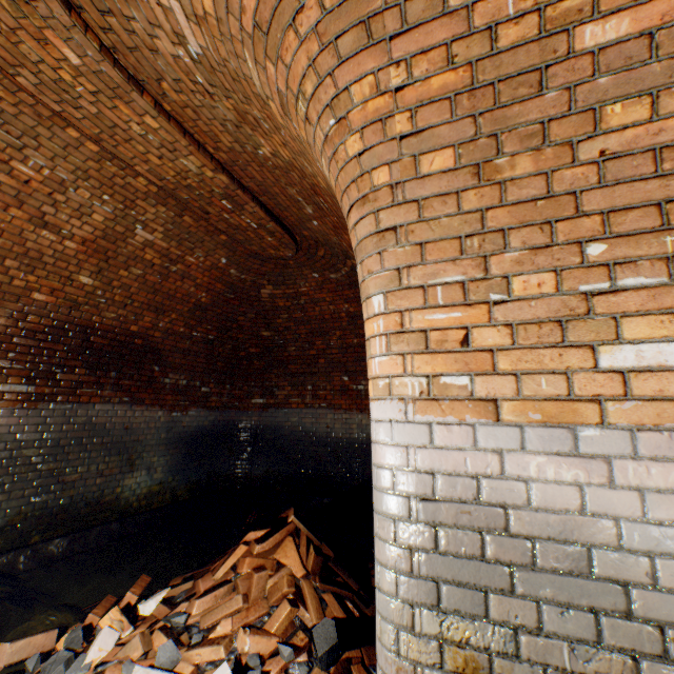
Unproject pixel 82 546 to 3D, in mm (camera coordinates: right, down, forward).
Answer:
(-3343, 2748, 4430)

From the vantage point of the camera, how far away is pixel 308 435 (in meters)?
6.90

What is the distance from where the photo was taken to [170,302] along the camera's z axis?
5.50m

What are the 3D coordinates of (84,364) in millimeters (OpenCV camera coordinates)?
(-3470, 384, 4637)

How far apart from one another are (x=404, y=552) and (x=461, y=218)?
1325 mm

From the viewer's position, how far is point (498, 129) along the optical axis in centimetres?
130

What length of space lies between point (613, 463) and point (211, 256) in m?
5.38

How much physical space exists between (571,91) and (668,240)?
0.63m

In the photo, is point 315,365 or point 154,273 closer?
point 154,273

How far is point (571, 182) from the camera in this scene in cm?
123

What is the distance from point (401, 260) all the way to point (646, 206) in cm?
84

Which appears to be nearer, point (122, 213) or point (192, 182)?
point (192, 182)

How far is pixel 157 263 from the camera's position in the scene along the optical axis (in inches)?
193

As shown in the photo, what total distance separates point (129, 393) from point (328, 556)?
13.2ft

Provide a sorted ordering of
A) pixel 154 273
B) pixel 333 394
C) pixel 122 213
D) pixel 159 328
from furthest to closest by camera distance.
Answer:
1. pixel 333 394
2. pixel 159 328
3. pixel 154 273
4. pixel 122 213

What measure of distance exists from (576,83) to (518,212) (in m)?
0.46

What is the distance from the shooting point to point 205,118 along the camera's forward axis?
9.61 ft

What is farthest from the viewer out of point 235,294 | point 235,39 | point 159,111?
point 235,294

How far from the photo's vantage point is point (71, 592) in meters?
3.82

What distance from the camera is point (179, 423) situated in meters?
6.09

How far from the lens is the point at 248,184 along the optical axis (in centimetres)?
388

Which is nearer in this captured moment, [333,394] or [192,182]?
[192,182]

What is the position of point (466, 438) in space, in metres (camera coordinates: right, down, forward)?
(0.48, 0.38, 1.27)
